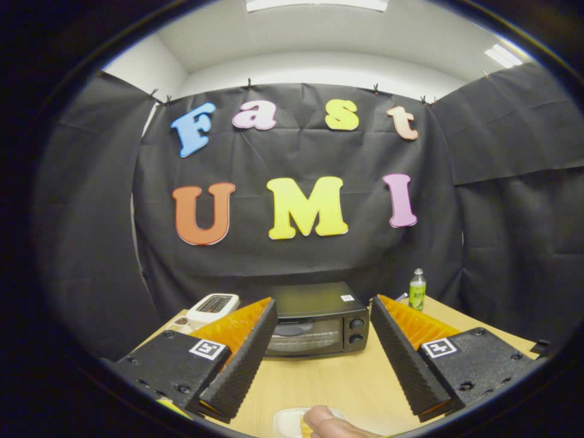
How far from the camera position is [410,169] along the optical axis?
902 millimetres

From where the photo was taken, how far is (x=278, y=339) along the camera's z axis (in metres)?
0.396

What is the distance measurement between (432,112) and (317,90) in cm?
84.6

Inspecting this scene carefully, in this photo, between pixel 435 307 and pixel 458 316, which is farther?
pixel 435 307

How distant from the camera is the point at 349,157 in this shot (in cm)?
92.6

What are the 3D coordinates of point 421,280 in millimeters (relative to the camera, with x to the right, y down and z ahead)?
(432, 241, 540)

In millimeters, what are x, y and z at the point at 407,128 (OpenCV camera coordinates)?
(670, -648, 944)

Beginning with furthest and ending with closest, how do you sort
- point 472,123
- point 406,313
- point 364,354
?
point 472,123 > point 364,354 > point 406,313

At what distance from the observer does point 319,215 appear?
85.5cm

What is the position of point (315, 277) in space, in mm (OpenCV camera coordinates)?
(91, 278, 787)

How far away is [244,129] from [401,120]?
922 millimetres

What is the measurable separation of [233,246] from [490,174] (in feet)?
4.316

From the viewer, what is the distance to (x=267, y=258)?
798 millimetres

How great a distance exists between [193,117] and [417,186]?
1.312 meters

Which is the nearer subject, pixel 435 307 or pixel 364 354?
pixel 364 354

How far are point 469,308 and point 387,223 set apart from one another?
80.0 cm

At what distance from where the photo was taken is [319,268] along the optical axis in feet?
2.602

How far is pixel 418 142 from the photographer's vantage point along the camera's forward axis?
36.47 inches

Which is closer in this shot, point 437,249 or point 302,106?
point 437,249

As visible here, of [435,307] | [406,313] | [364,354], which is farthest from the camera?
[435,307]

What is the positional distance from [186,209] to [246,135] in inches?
19.34

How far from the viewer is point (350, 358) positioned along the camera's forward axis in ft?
1.273

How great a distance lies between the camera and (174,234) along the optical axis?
796mm
